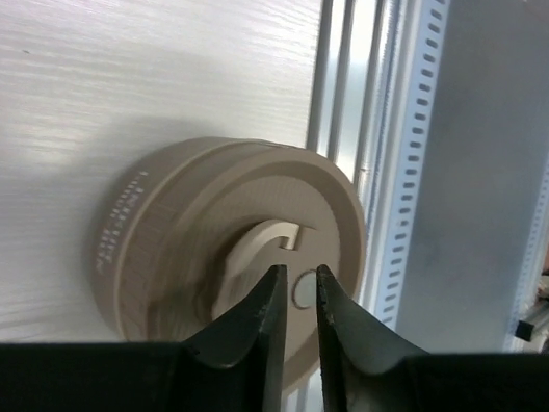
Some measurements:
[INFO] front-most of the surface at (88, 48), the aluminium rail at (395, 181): surface at (88, 48)
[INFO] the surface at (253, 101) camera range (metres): 0.22
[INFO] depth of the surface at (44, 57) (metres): 0.15
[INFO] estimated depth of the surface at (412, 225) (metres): 0.35
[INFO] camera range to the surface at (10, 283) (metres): 0.16
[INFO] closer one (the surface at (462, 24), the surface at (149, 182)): surface at (149, 182)
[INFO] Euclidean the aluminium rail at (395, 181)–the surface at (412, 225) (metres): 0.05
